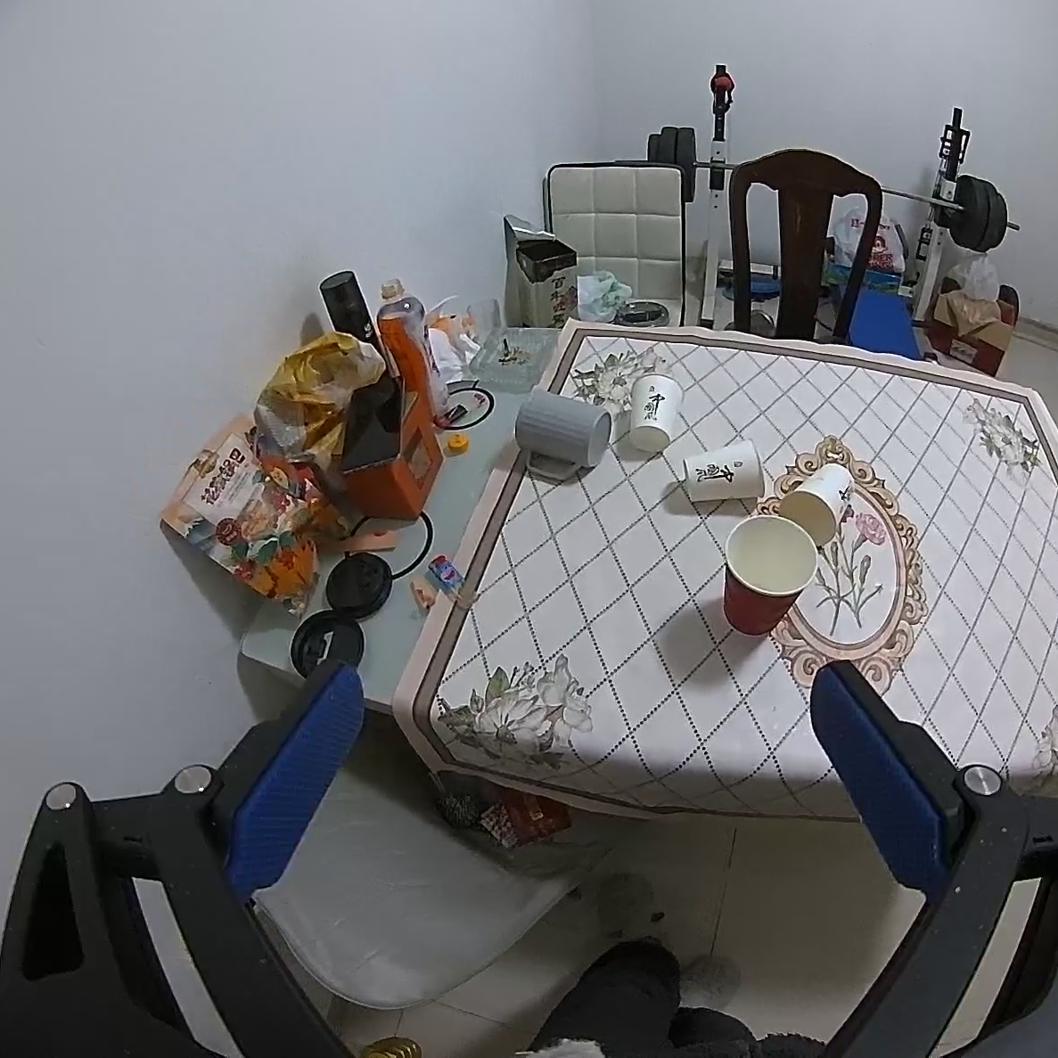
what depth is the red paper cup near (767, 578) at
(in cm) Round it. 48cm
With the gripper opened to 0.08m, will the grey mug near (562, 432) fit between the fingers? no
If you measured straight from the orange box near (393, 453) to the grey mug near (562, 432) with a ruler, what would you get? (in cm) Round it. 21cm
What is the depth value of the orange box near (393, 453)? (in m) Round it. 0.59m
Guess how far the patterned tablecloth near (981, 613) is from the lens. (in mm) 524mm
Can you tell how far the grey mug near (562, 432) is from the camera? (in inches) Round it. 27in
